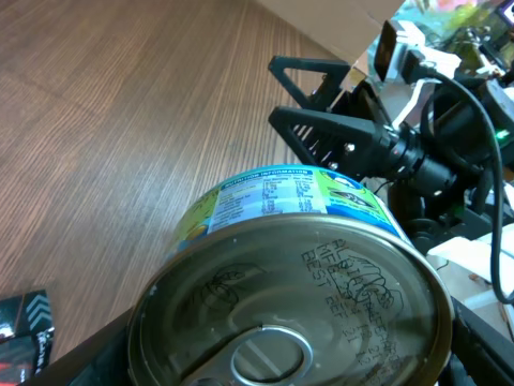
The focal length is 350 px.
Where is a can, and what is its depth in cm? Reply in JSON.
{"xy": [314, 275], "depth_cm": 7.4}
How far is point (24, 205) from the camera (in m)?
0.31
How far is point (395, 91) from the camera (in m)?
0.30
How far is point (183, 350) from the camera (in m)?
0.08
